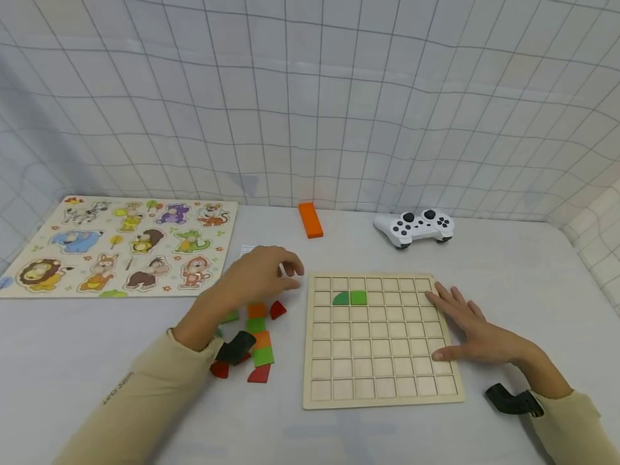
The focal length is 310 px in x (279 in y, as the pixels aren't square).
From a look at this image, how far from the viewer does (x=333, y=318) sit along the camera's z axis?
481mm

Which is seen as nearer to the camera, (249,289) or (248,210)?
(249,289)

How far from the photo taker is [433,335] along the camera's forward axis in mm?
461

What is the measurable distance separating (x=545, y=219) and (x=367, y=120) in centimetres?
49.3

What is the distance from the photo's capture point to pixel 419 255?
22.34 inches

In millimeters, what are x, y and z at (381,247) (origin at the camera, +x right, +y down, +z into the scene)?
(137, 32, 578)

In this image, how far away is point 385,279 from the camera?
527 millimetres

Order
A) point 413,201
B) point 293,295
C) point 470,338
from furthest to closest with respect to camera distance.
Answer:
point 413,201
point 293,295
point 470,338

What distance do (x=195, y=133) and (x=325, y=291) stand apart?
344 mm

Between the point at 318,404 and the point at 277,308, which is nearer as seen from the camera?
the point at 318,404

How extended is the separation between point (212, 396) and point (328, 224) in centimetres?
35.5

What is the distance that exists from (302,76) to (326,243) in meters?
0.30

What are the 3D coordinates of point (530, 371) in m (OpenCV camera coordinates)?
(0.285, 0.201, 0.360)

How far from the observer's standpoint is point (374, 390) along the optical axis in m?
0.41

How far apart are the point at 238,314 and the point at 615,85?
0.68m

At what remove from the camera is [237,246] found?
570 millimetres

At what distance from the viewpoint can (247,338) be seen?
1.366 ft

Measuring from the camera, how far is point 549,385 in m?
0.34

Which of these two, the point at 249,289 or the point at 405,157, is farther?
the point at 405,157

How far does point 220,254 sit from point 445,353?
1.310ft

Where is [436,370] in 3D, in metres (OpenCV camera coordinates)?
(0.183, 0.223, 0.424)

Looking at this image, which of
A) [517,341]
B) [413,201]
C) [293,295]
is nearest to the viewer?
[517,341]

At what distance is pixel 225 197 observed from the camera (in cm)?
62.9
